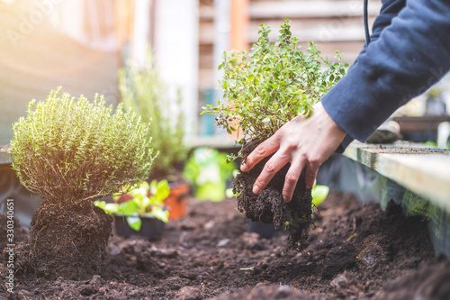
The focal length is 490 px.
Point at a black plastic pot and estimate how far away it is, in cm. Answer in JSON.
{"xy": [146, 227], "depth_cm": 107.5}
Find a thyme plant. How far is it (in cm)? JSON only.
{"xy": [80, 149], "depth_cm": 70.7}
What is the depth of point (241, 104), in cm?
74.2
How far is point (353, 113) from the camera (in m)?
0.618
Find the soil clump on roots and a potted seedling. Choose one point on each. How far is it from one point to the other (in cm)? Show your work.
Soil clump on roots: at (274, 201), depth ≈ 71.1 cm
Potted seedling: at (267, 111), depth ≈ 73.7 cm
Difference across the image ≈ 13.4 cm
Depth difference = 73.7 - 71.1 = 2.6 cm
Straight-line distance = sqrt(difference across the image^2 + depth difference^2) = sqrt(13.4^2 + 2.6^2) = 13.6 cm
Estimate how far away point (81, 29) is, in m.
1.397
